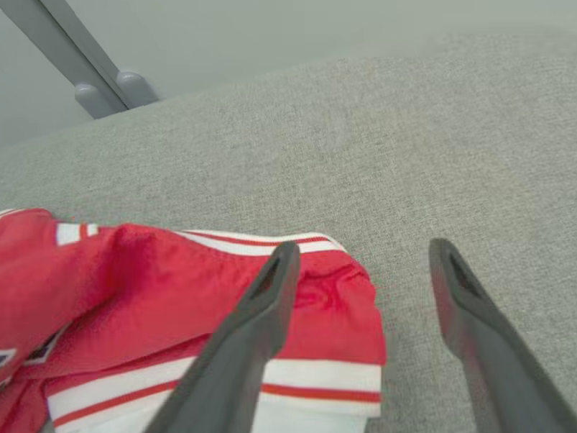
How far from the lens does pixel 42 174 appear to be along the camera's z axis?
281 millimetres

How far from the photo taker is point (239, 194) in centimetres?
22.3

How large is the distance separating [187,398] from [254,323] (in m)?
0.02

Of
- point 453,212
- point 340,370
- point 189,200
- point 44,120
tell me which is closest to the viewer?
point 340,370

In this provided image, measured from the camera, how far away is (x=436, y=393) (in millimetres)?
141

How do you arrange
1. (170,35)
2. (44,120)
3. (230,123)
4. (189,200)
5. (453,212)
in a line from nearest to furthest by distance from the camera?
1. (453,212)
2. (189,200)
3. (230,123)
4. (170,35)
5. (44,120)

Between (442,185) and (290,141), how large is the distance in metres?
0.10

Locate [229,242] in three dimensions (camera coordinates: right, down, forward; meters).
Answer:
(-0.031, 0.014, 0.203)

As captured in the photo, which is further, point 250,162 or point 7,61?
point 7,61

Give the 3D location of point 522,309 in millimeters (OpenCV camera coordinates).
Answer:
(107, 43, 148)

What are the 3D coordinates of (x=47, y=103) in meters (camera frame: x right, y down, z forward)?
(-0.370, -0.175, 0.611)

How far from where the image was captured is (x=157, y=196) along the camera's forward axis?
239 mm

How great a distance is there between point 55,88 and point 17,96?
0.06m

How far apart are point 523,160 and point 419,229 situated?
7.7 cm

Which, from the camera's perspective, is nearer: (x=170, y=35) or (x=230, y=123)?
(x=230, y=123)

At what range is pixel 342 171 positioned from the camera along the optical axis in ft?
0.70

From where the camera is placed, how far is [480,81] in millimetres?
227

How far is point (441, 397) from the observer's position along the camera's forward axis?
0.459 ft

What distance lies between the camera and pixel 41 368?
0.19 m

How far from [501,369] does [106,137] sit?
0.30m

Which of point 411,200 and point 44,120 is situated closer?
point 411,200

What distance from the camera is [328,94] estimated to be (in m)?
0.25

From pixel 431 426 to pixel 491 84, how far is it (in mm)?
213
